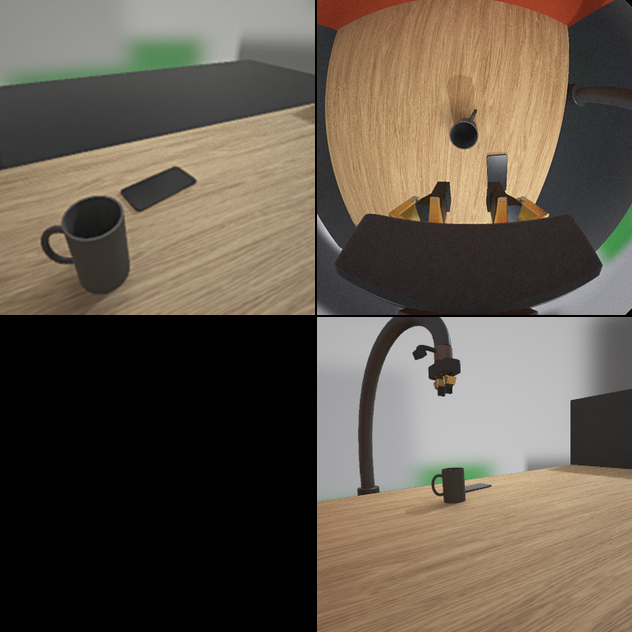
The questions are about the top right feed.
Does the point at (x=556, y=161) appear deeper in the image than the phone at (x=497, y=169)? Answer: yes
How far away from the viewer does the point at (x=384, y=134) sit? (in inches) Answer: 17.7
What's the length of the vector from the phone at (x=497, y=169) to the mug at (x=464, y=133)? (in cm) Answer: 17.4
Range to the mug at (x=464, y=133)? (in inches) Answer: 17.7
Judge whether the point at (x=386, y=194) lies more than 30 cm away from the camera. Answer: yes
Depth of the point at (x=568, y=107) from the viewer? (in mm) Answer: 1146
